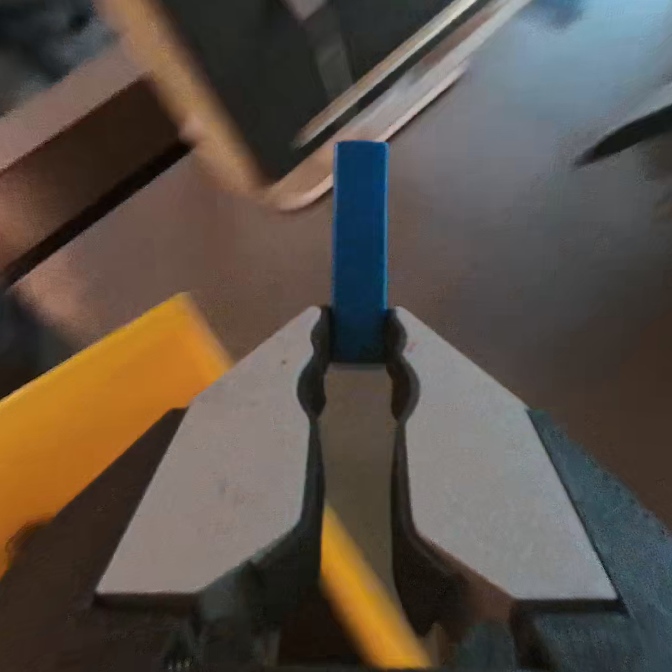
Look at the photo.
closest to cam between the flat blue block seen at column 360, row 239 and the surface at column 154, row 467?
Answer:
the surface at column 154, row 467
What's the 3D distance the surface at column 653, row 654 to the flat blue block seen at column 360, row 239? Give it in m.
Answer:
about 0.105 metres
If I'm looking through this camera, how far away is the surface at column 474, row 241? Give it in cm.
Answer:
about 39.0 centimetres
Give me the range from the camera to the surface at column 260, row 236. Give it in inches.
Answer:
about 16.4 inches
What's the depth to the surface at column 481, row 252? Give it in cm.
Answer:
about 38.5 centimetres
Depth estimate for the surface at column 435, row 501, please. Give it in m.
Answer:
about 0.075 metres
